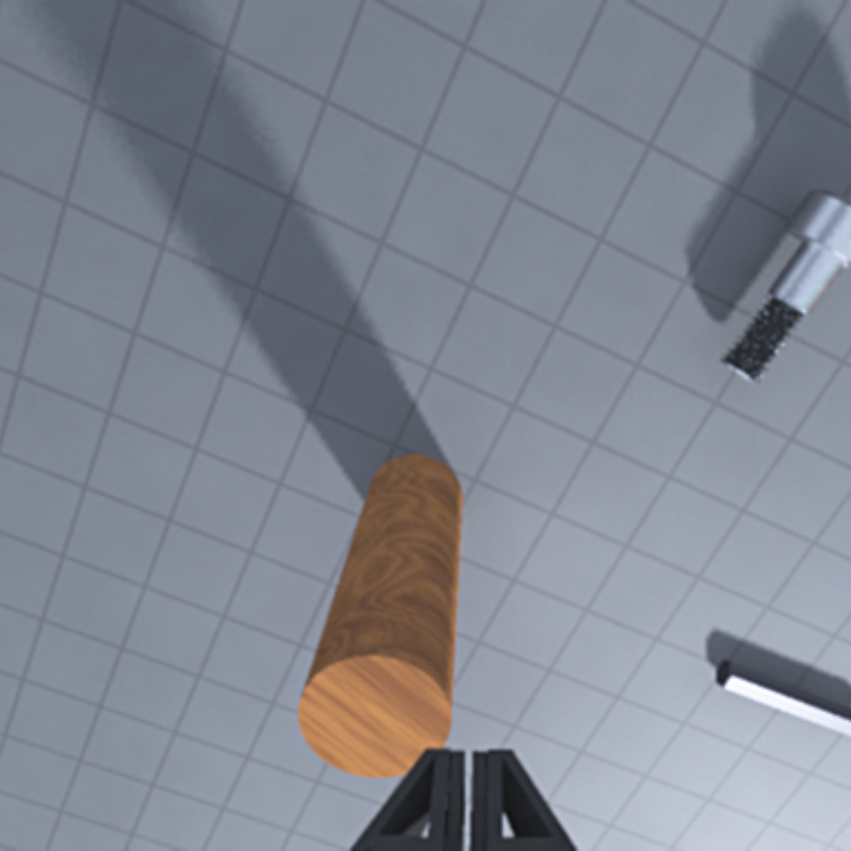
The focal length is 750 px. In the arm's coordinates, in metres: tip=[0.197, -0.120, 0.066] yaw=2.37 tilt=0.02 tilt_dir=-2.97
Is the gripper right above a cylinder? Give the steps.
Cylinder: pixel (391, 628)
Where the gripper would land: (474, 485)
Offset right in the image ≈ -0.015 m
Offset up in the image ≈ 0.009 m, after correcting for the viewing angle (in raw pixels, the point is below the landing spot)
Image right, in the arm's axes = (cos(yaw), sin(yaw)) = (cos(2.37), sin(2.37)) = (-0.717, 0.697)
Image up, in the arm's axes = (-sin(yaw), cos(yaw)) = (-0.697, -0.717)
Move = offset right × image right + offset up × image up = -0.015 × (-0.717, 0.697) + 0.009 × (-0.697, -0.717) = (0.004, -0.017) m
New position = tip + move = (0.197, -0.120) + (0.004, -0.017) = (0.201, -0.137) m
Length of the move = √(0.004² + (-0.017)²) = 0.017 m
Lined up (within 0.02 m)? 0.017 < 0.02, so yes
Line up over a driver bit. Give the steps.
Driver bit: pixel (790, 699)
Where the gripper would land: (474, 485)
Offset right in the image ≈ 0.098 m
Offset up in the image ≈ -0.068 m
Image right, in the arm's axes = (cos(yaw), sin(yaw)) = (cos(2.37), sin(2.37)) = (-0.717, 0.697)
Image up, in the arm's axes = (-sin(yaw), cos(yaw)) = (-0.697, -0.717)
Move = offset right × image right + offset up × image up = 0.098 × (-0.717, 0.697) + (-0.068) × (-0.697, -0.717) = (-0.023, 0.117) m
New position = tip + move = (0.197, -0.120) + (-0.023, 0.117) = (0.174, -0.003) m
Length of the move = √((-0.023)² + 0.117²) = 0.119 m
Lined up before the move (within 0.02 m)? 0.119 ≥ 0.02, so no
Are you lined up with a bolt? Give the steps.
Bolt: pixel (810, 273)
Where the gripper would land: (474, 485)
Offset right in the image ≈ 0.079 m
Offset up in the image ≈ 0.064 m
Image right, in the arm's axes = (cos(yaw), sin(yaw)) = (cos(2.37), sin(2.37)) = (-0.717, 0.697)
Image up, in the arm's axes = (-sin(yaw), cos(yaw)) = (-0.697, -0.717)
Move = offset right × image right + offset up × image up = 0.079 × (-0.717, 0.697) + 0.064 × (-0.697, -0.717) = (-0.101, 0.009) m
New position = tip + move = (0.197, -0.120) + (-0.101, 0.009) = (0.096, -0.111) m
Length of the move = √((-0.101)² + 0.009²) = 0.101 m
Lined up (within 0.02 m)? 0.101 ≥ 0.02, so no
